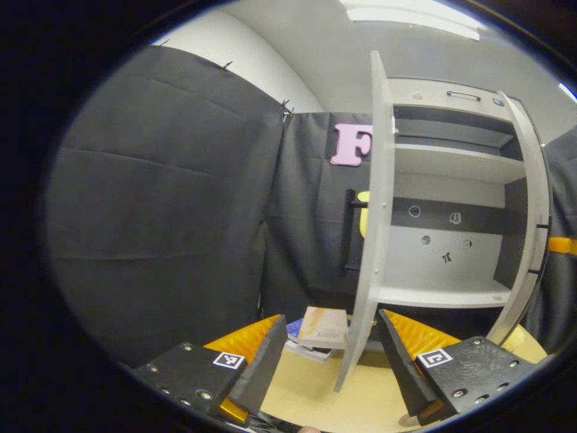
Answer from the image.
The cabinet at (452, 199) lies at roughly 55 cm from the camera.
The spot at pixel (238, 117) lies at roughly 100 cm from the camera.
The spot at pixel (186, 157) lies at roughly 79 cm from the camera.
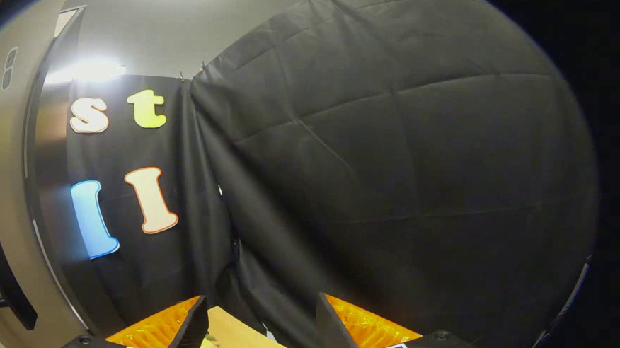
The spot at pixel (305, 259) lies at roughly 75 cm from the camera.
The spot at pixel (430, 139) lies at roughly 52 cm from the camera.
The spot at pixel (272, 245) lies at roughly 81 cm from the camera.
